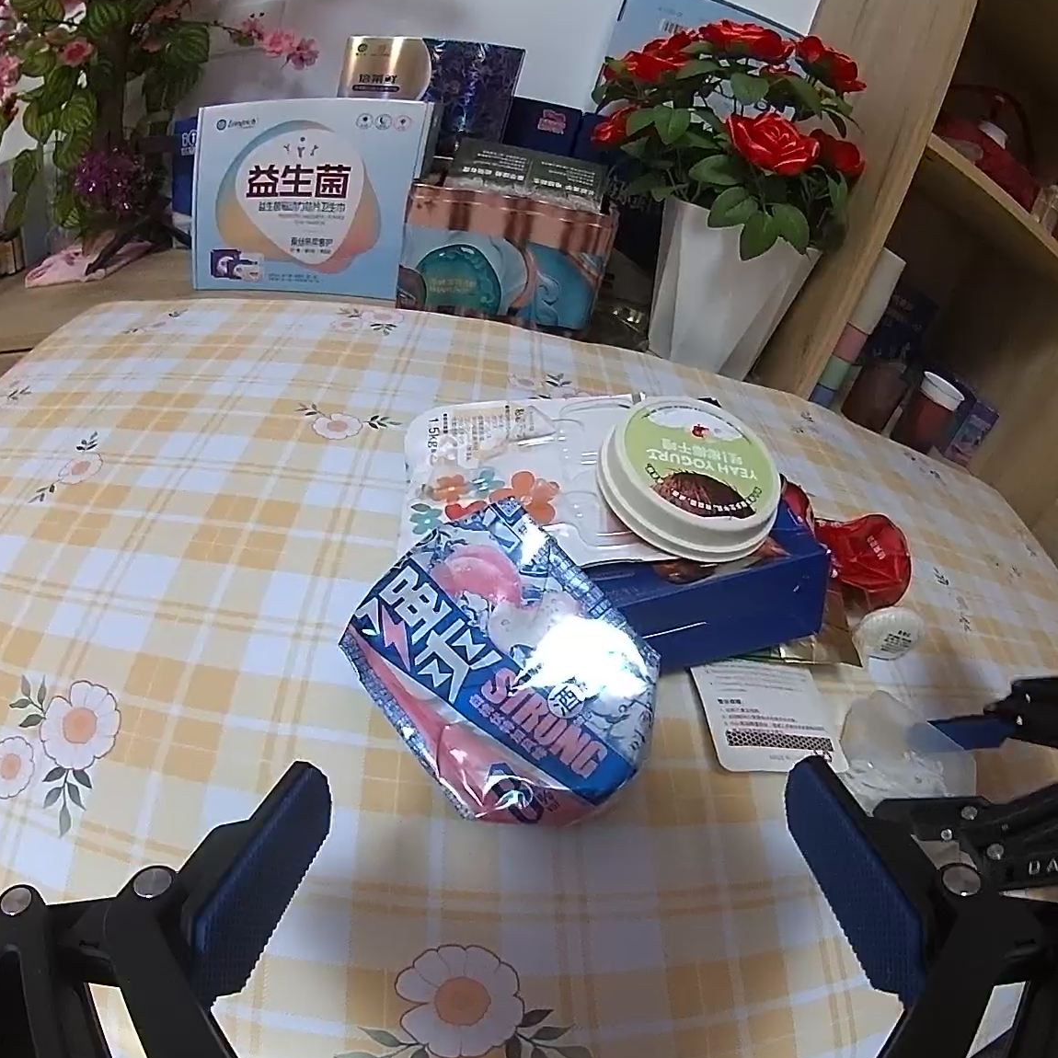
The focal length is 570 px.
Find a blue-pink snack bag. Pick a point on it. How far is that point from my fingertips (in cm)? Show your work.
Where the fingertips would meet: at (552, 747), depth ≈ 13.1 cm
Blue-pink snack bag: at (503, 668), depth ≈ 19.7 cm
Ahead = object depth − fingertip depth = 19.7 − 13.1 = 6.6 cm
Right of the fingertips ≈ -1.7 cm
Down from the fingertips ≈ -1.1 cm
Straight-line distance = √(ahead² + right² + down²) = √(6.6² + (-1.7)² + (-1.1)²) = 6.9 cm
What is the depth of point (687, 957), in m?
0.166
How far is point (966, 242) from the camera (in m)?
0.627
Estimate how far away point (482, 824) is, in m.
0.185
